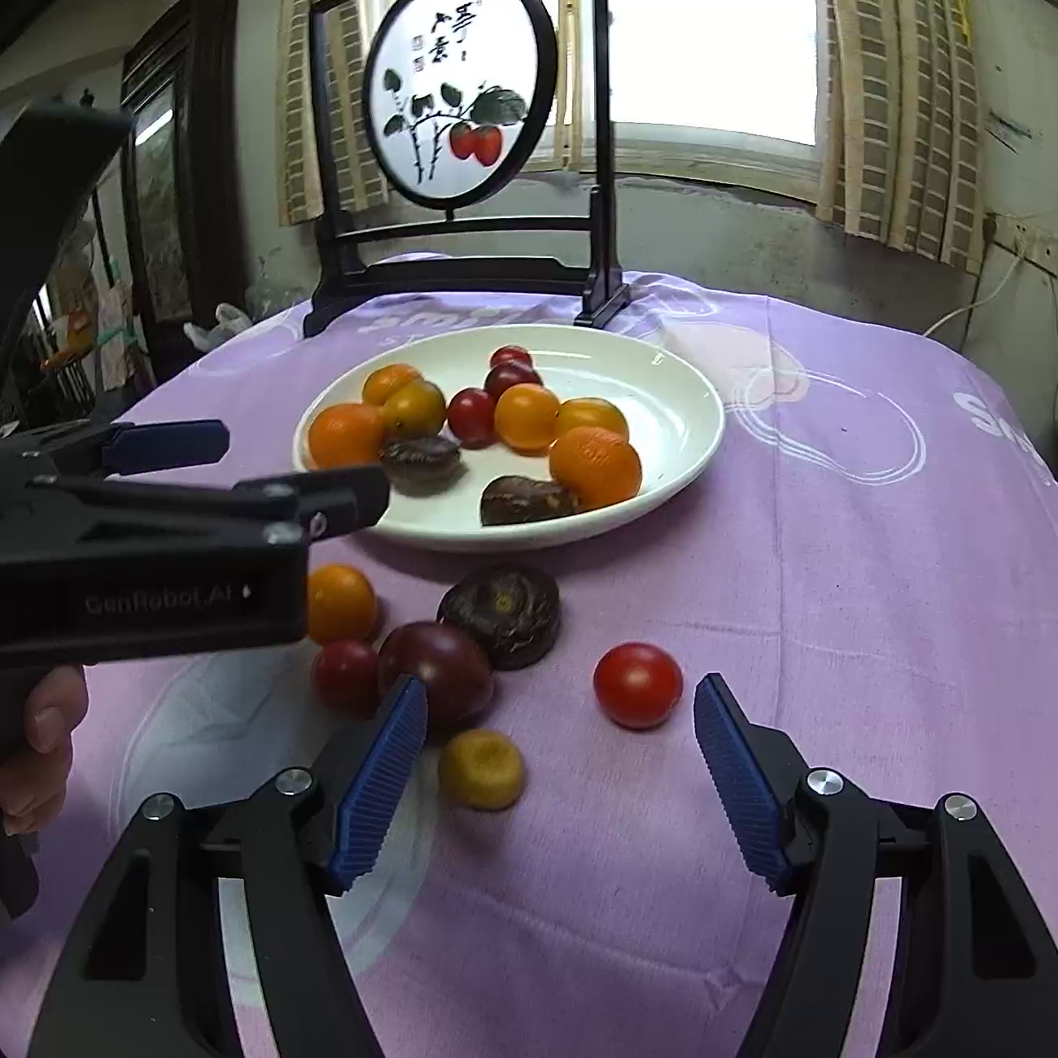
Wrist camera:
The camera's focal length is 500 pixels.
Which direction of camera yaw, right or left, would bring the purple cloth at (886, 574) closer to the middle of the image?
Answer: right
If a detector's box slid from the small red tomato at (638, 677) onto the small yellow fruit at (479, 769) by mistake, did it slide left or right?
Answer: left
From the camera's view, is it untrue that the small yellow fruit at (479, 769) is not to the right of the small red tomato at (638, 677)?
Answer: no
